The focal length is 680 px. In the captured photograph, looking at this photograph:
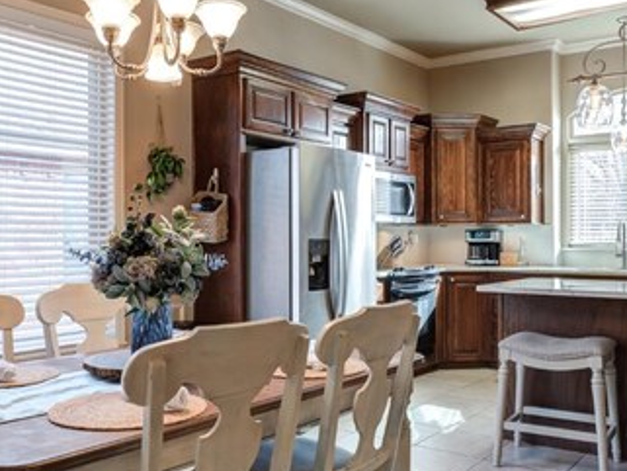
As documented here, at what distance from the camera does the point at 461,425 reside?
4.35 meters

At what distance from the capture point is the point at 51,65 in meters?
3.68

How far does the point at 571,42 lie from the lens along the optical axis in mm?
6512

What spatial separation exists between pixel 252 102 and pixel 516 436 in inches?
100

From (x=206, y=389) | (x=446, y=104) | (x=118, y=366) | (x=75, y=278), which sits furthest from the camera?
(x=446, y=104)

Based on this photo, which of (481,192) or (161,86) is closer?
(161,86)

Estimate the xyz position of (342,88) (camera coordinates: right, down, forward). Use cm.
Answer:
(22, -110, 512)

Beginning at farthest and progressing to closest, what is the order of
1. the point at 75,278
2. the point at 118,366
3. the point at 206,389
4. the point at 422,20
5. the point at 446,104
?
the point at 446,104, the point at 422,20, the point at 75,278, the point at 118,366, the point at 206,389

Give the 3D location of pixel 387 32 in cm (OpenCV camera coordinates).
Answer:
(68, -185, 620)

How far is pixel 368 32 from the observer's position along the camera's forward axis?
20.2 feet

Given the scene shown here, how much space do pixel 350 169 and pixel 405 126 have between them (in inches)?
62.8

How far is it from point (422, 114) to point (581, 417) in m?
3.57

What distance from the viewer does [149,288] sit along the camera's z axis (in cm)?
208

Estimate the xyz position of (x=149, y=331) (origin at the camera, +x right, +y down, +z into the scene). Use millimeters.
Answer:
(-535, 312, 2203)

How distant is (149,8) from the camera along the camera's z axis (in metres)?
4.15

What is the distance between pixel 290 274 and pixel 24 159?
5.35 ft

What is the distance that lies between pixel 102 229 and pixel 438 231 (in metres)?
3.97

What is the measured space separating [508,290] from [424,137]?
9.72ft

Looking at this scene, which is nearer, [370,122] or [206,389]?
[206,389]

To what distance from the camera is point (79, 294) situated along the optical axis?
9.25 feet

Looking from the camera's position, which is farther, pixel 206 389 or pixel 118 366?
pixel 118 366

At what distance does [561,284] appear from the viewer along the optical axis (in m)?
3.93

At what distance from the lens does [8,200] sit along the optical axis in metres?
3.49
